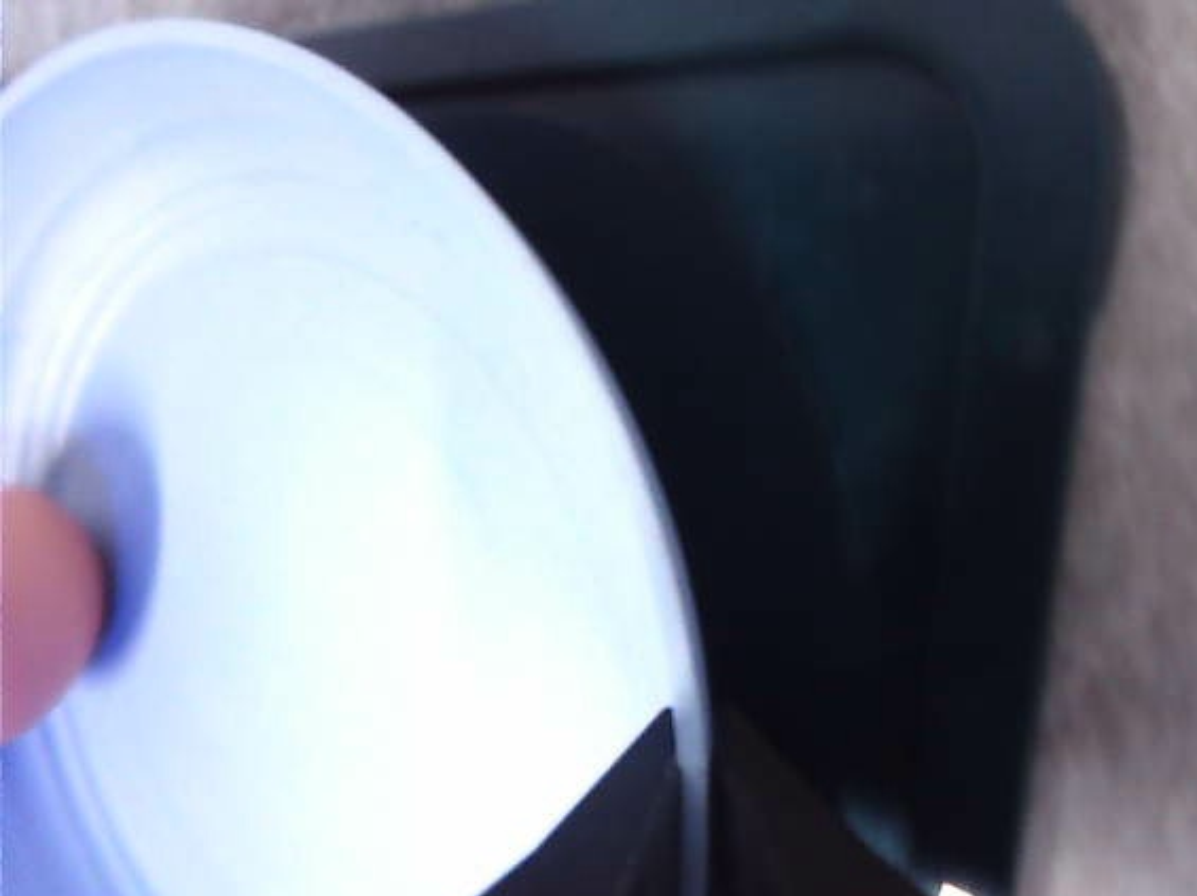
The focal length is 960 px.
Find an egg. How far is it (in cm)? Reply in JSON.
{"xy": [49, 556], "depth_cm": 17.9}
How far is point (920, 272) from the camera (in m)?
0.105
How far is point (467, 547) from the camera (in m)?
0.143
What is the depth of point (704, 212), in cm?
11.9
